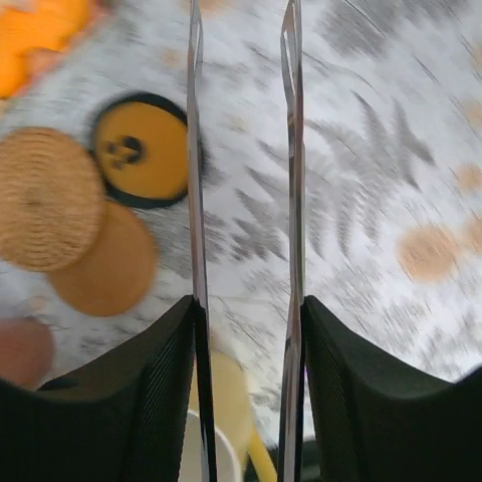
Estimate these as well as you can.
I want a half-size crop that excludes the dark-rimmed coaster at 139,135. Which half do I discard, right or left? left
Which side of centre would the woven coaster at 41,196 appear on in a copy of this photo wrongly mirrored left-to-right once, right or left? right
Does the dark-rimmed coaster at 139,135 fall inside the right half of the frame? no
